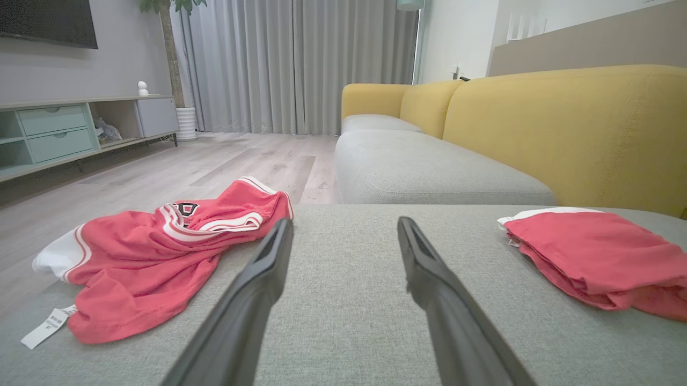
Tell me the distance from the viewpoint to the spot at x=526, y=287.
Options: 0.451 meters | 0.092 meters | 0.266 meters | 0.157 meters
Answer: 0.266 meters
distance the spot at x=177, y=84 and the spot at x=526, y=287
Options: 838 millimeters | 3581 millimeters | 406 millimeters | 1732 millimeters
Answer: 3581 millimeters
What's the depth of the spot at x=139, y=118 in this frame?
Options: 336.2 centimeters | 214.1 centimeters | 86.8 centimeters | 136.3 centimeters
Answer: 214.1 centimeters
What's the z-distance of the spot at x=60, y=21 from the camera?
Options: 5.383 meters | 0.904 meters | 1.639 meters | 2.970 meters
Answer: 1.639 meters
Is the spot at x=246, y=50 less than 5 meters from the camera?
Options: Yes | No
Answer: Yes
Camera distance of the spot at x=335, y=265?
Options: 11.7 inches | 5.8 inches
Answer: 11.7 inches
